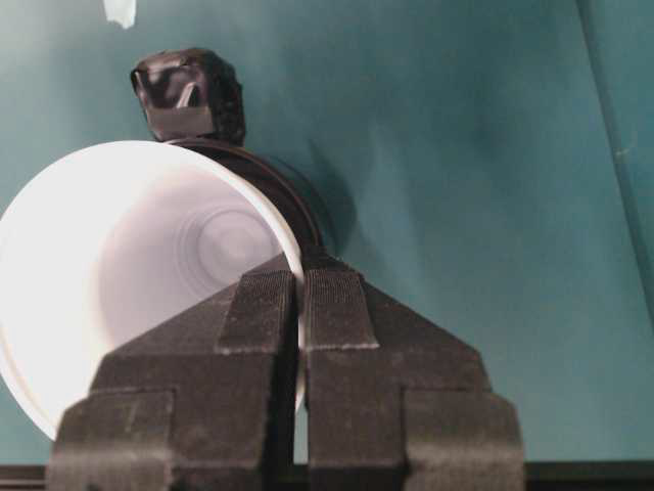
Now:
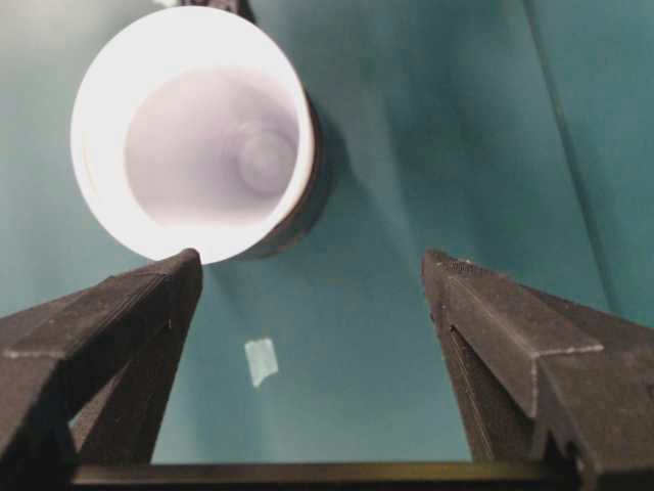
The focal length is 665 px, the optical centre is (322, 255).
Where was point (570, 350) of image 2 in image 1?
on the gripper
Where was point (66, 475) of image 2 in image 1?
on the gripper
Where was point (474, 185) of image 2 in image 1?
[510, 250]
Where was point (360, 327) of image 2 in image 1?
hidden
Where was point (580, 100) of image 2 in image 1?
[646, 142]
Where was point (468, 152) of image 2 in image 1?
[504, 210]
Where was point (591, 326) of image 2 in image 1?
on the gripper
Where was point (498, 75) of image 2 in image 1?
[543, 111]
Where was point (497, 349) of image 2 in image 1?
on the gripper
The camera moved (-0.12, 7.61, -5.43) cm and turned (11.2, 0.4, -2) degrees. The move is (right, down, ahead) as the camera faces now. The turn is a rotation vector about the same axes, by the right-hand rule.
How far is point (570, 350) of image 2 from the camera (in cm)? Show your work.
Same point in image 1: it moves with the camera, so can't triangulate
Estimated depth ≈ 8.9 cm
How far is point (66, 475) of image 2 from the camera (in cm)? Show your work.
Same point in image 1: it moves with the camera, so can't triangulate
Estimated depth ≈ 7.8 cm
